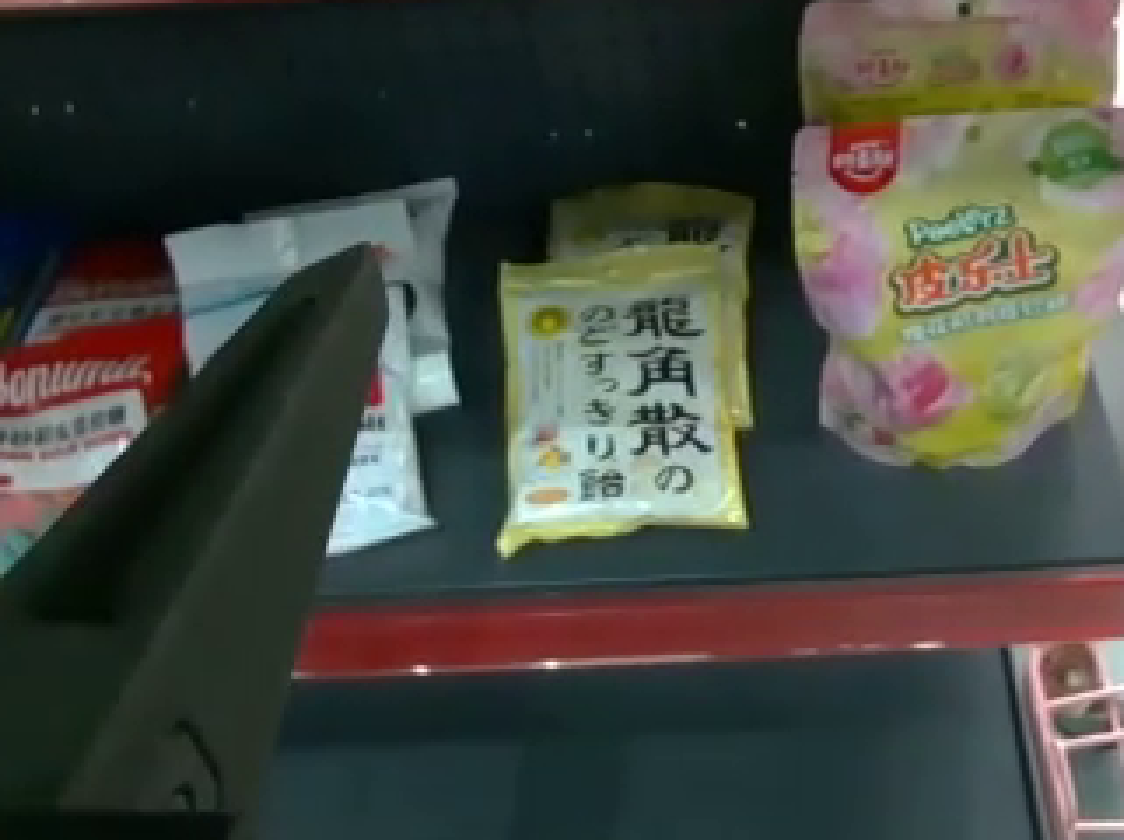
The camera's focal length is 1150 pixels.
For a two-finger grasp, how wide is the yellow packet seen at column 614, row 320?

12.1 centimetres

